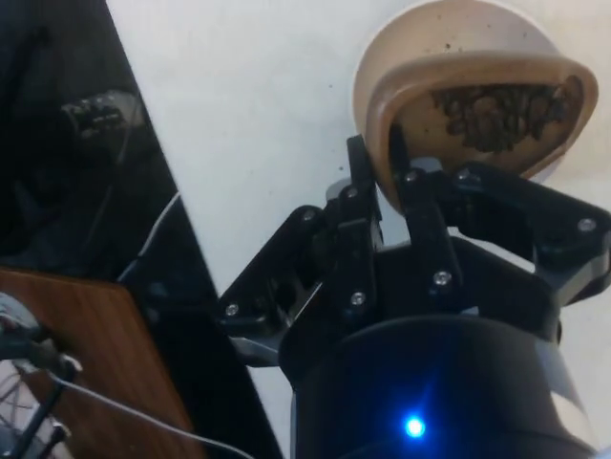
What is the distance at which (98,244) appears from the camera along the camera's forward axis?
1811 millimetres

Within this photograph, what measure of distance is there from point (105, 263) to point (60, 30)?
27.90 inches

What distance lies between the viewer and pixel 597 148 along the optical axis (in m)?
0.335

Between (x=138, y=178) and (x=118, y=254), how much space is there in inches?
12.66

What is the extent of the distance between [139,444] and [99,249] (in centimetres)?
99.8

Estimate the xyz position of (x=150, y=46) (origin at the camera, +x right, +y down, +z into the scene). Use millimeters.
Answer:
(-120, -147, 446)

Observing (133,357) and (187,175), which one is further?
(133,357)

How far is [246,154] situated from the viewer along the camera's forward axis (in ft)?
1.513

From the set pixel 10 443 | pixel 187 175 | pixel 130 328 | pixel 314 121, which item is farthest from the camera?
pixel 10 443

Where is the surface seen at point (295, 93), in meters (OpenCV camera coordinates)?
(-0.009, -0.103, 0.409)

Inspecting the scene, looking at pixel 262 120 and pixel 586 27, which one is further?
pixel 262 120

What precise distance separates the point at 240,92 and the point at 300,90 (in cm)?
5.2

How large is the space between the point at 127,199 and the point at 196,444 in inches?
37.52

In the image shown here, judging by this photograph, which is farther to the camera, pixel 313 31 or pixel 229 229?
pixel 229 229

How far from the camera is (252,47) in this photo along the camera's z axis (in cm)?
40.5

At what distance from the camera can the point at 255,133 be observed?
445mm

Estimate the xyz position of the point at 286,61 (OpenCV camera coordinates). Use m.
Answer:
(-0.014, -0.121, 0.398)

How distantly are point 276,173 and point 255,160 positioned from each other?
2.0cm

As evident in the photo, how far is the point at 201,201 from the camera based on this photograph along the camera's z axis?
0.515 metres

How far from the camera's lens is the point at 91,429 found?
39.68 inches

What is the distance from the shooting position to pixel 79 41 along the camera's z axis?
1451 mm

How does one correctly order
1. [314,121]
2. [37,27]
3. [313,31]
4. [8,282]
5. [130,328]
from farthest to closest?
[37,27]
[8,282]
[130,328]
[314,121]
[313,31]

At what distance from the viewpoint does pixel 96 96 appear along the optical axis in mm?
1515
